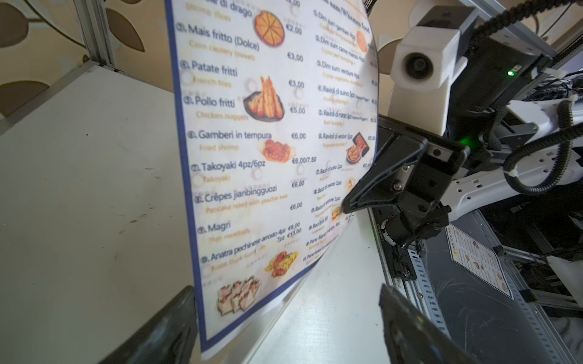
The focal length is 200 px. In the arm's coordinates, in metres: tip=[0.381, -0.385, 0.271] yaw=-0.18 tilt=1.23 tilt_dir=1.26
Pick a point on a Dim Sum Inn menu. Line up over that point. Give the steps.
Dim Sum Inn menu: at (274, 63)
Where the gripper would land: (265, 315)
Offset right in the image ≈ -0.031 m (measured in the arm's xy plane; from this camera angle, the point appears right of the landing spot)
Offset up in the image ≈ 0.089 m
Image right, in the arm's axes = (cos(yaw), sin(yaw)) = (cos(-0.18), sin(-0.18)) = (0.984, -0.179)
Image up, in the arm's axes = (-sin(yaw), cos(yaw)) = (0.179, 0.984)
Move = offset right × image right + offset up × image up = -0.031 × (0.984, -0.179) + 0.089 × (0.179, 0.984) = (-0.015, 0.093) m
New position = tip + move = (0.381, -0.385) + (-0.015, 0.093) = (0.366, -0.292) m
Distance to move = √((-0.015)² + 0.093²) = 0.094 m
Lined up before the move (within 0.02 m)? 0.094 ≥ 0.02, so no
